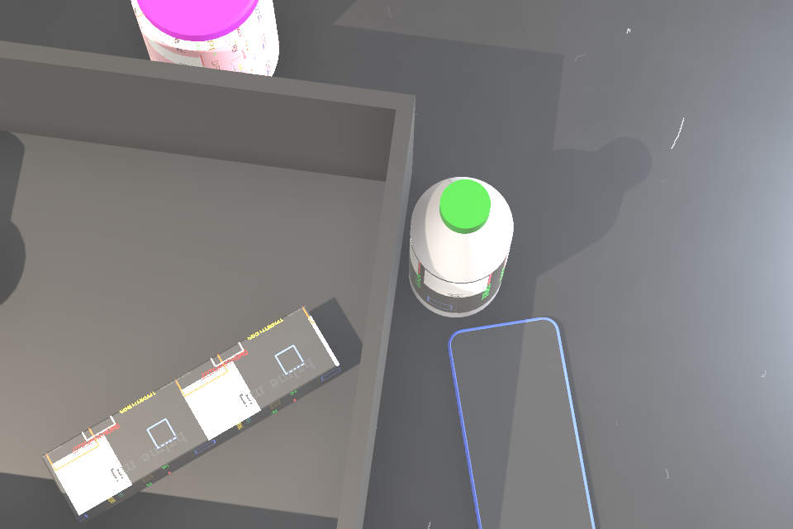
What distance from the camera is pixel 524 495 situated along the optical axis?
4.457 ft

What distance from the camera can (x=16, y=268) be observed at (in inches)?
54.98

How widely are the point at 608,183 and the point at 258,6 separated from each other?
27.8 centimetres

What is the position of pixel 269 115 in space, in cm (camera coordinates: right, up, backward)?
(-7.9, 9.3, -129.6)

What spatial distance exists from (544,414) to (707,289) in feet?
0.462

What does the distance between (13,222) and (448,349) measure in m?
0.305

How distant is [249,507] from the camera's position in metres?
1.361

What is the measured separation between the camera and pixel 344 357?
1384 millimetres

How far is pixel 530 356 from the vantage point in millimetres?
1379

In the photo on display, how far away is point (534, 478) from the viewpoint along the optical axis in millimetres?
1361

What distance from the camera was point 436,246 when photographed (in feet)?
4.132

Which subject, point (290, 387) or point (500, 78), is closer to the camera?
point (290, 387)

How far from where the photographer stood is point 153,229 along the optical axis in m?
1.403

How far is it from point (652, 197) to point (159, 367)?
351mm

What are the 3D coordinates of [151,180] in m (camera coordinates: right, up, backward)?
(-0.166, 0.057, -1.411)

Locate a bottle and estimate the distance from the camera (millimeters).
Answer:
(458,245), 1250 millimeters
